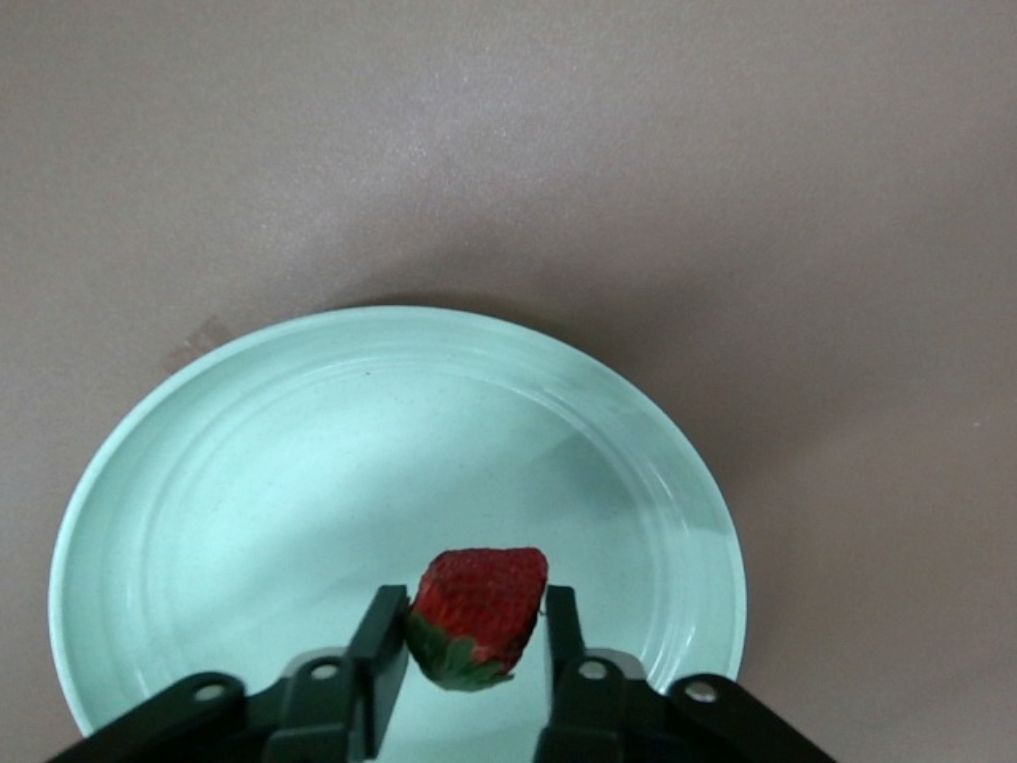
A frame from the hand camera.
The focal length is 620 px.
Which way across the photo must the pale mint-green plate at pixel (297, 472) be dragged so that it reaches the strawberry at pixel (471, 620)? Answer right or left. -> right
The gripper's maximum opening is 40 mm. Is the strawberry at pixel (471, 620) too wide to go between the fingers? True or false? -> false
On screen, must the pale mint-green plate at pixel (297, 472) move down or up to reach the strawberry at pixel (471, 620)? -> down
